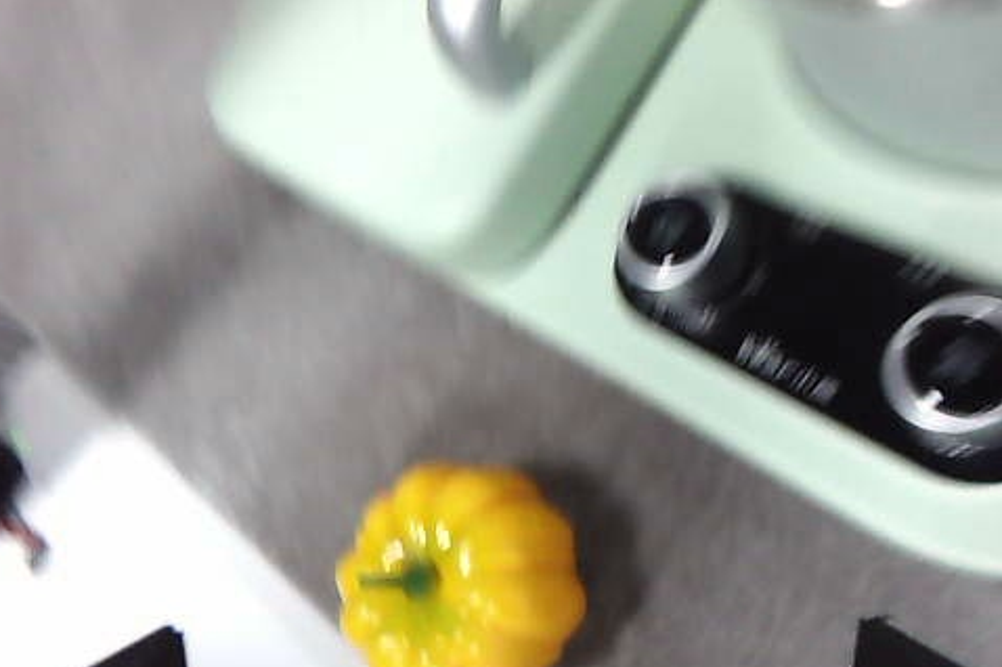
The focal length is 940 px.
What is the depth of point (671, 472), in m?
0.324
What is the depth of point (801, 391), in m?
0.250
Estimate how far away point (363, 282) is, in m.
0.421
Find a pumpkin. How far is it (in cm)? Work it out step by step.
Position in the image: (458, 584)
Edge pixels: (367, 664), (553, 507)
Size in pixels = √((553 - 367)² + (664 - 507)²) = 243 px
True size ≈ 8.0 cm
Depth = focal length × true size / size in pixels = 940 × 8.0 / 243 = 30.9 cm
